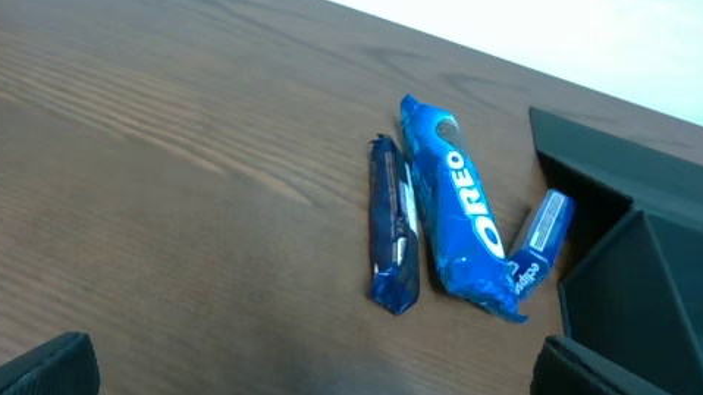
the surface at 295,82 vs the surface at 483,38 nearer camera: the surface at 295,82
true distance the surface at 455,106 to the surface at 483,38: 17.3 centimetres
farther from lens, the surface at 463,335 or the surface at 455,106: the surface at 455,106
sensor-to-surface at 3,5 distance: 39.3 centimetres
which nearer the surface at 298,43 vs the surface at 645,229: the surface at 645,229
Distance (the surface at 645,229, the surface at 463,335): 11.5 centimetres
